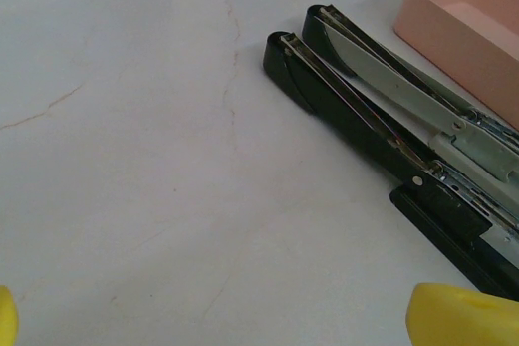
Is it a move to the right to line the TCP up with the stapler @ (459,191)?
Yes

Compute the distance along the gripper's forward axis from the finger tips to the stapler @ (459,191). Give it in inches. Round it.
Approximately 5 in

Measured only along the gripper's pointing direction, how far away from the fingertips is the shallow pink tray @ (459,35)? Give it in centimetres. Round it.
Approximately 24 cm

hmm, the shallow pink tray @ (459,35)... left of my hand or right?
Right

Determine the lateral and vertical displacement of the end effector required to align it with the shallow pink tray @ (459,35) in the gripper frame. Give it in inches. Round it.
Right 8 in, then up 1 in

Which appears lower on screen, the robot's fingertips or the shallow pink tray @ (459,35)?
The robot's fingertips

